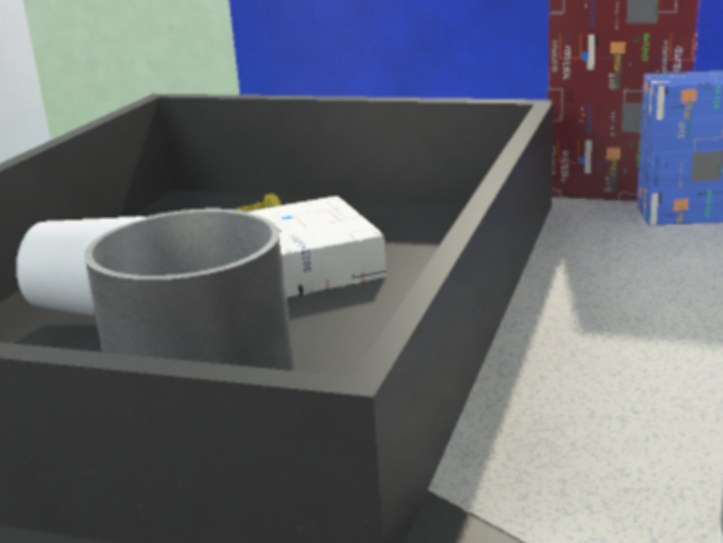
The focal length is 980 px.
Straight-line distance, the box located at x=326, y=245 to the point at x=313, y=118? That's roughly 17.4 cm.
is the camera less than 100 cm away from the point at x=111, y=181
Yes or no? yes
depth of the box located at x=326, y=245 Somewhere near 55.9 cm.
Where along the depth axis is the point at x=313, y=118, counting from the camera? Looks like 70.4 cm.
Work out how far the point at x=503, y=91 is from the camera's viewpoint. About 105.5 cm from the camera.
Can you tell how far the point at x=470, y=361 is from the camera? Maybe 44.9 cm.
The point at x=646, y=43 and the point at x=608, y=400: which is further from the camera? The point at x=646, y=43 is the more distant one.
